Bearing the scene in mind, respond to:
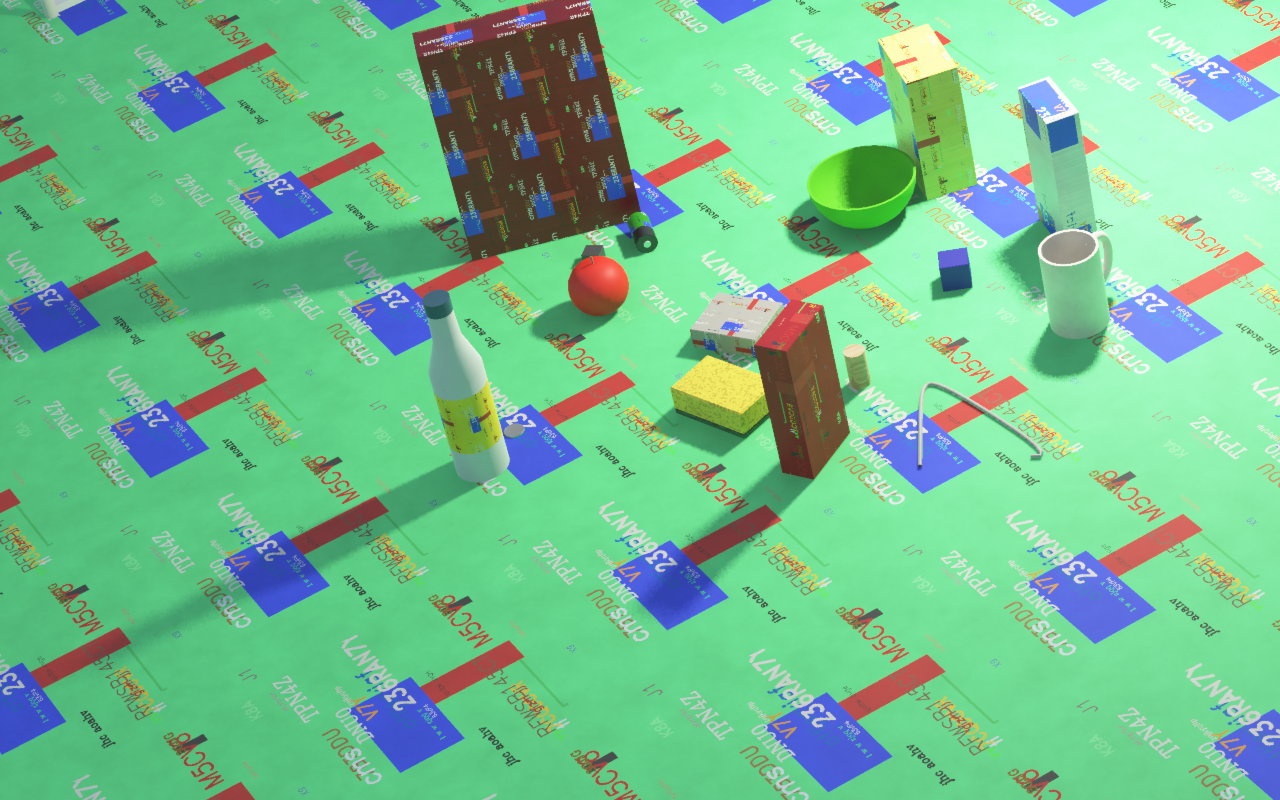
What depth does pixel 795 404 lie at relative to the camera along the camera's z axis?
4.212 m

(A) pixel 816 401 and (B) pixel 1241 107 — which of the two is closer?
(A) pixel 816 401

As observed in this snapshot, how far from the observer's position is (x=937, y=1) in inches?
195.41

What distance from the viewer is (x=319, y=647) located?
421.5 centimetres

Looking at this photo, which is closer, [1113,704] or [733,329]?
[1113,704]

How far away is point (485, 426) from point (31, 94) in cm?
114.9

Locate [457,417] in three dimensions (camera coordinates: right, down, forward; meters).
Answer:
(-0.197, 0.019, 4.330)

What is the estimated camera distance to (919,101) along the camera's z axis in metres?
4.554

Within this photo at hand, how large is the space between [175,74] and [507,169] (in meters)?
0.710

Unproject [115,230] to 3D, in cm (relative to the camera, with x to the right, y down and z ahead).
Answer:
(-64.3, -20.8, 492.0)

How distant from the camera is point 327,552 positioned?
14.235 feet

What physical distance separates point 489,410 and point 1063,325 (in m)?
0.632

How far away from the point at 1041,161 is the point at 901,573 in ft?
1.922

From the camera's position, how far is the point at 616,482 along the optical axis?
4336mm

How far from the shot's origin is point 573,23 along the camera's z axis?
4.549m

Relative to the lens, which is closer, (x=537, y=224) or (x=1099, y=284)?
(x=1099, y=284)

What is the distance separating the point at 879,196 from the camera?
4652 millimetres

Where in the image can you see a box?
(928, 110)
